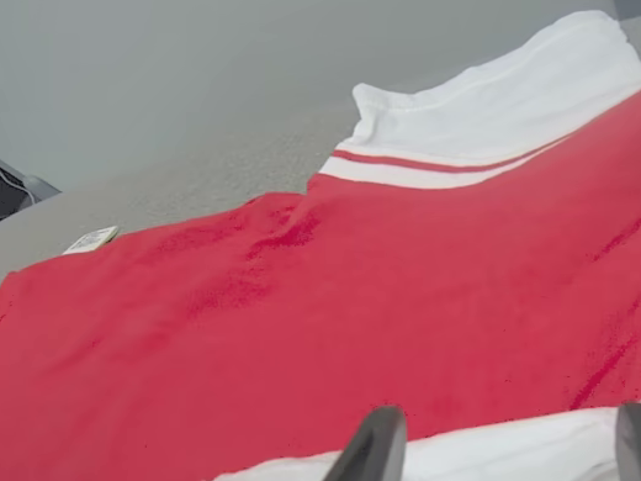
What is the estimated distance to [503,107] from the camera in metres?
0.267

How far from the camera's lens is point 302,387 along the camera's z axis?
0.225m

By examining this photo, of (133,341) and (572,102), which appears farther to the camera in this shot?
(133,341)

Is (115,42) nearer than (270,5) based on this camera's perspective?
No

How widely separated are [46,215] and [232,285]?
34.1cm

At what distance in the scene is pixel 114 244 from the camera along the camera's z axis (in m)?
0.405

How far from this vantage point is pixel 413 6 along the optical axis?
0.613m

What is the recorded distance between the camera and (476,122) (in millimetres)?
268

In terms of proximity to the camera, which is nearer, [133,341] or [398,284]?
[398,284]

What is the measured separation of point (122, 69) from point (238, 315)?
2.119 ft

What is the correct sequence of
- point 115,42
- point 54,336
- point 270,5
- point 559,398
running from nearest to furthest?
1. point 559,398
2. point 54,336
3. point 270,5
4. point 115,42

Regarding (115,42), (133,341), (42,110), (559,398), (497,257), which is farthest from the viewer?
(42,110)

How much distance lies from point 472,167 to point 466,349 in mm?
85

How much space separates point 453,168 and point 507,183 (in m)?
0.035

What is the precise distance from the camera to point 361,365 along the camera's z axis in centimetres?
21.2

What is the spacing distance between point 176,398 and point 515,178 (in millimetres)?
164

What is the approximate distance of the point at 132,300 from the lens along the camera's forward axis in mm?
348

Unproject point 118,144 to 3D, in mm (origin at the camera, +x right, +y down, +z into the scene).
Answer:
(-271, -130, 997)

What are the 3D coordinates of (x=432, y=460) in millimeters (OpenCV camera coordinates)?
(29, 59, 159)

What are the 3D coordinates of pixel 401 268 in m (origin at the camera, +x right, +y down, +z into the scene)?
(0.029, 0.010, 0.228)

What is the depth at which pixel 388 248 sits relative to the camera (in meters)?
0.240

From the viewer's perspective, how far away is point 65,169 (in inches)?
43.11

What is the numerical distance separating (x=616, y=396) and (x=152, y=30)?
73.0 cm
